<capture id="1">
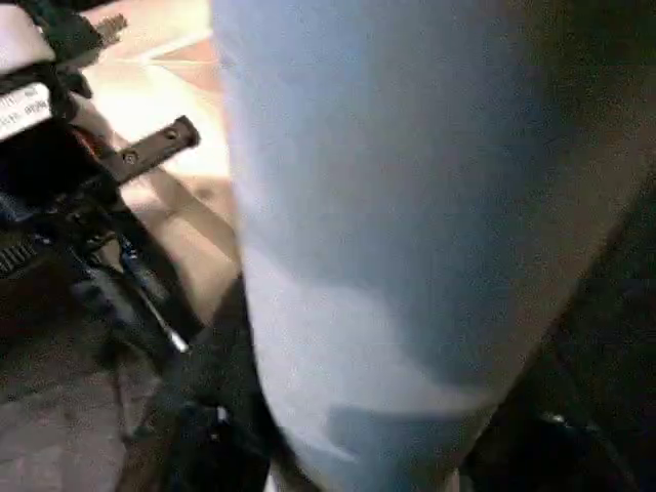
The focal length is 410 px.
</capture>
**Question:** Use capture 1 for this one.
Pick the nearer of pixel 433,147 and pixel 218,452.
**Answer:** pixel 433,147

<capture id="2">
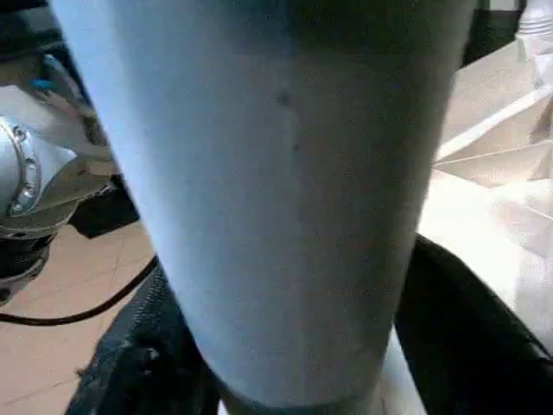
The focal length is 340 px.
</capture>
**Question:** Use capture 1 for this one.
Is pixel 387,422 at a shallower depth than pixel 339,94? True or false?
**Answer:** false

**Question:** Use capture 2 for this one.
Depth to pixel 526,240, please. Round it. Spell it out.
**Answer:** thirty-two centimetres

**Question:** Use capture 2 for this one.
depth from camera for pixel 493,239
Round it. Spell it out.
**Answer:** thirty-four centimetres

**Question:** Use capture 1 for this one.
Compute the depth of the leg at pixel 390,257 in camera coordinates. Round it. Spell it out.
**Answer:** five centimetres

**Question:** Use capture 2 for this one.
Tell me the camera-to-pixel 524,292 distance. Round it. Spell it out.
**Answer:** twenty-eight centimetres

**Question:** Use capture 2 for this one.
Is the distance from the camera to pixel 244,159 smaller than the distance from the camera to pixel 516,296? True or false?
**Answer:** true

